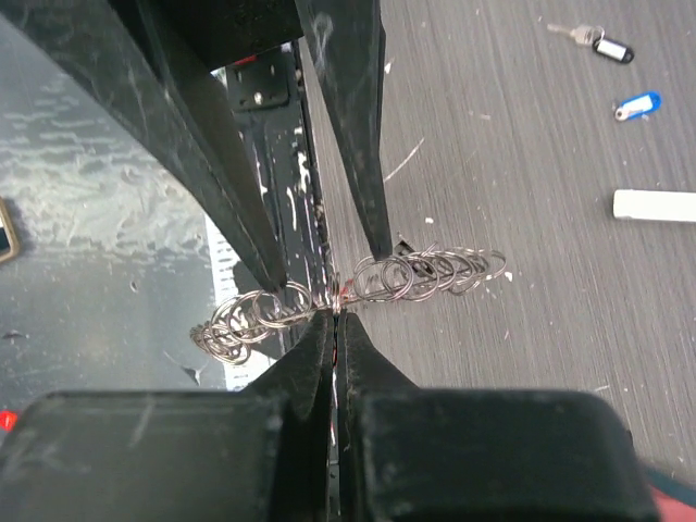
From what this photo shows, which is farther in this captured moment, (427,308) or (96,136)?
(96,136)

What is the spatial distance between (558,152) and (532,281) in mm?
150

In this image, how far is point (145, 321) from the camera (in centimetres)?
48.3

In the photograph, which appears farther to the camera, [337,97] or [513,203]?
[513,203]

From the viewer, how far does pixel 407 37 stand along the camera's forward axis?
0.51 meters

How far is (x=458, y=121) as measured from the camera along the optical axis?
1.612 feet

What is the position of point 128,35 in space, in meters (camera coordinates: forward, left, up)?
(0.083, 0.042, 0.045)

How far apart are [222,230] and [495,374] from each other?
1.378ft

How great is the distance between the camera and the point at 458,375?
462mm

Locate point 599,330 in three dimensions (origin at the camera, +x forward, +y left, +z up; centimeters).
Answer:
(45.9, -27.9, -6.9)

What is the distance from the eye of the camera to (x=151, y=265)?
489 millimetres

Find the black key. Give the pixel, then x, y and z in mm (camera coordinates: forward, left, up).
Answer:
(609, 49), at (487, -309, 250)

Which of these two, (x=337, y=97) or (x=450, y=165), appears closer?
(x=337, y=97)

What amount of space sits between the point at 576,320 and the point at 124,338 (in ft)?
1.65

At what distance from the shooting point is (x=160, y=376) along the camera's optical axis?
0.47 meters

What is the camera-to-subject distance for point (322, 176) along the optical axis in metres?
0.49

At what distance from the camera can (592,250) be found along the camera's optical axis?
18.43 inches

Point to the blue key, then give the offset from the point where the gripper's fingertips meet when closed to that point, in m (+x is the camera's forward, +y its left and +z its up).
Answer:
(638,106), offset (0.328, -0.338, 0.199)

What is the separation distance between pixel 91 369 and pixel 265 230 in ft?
1.51
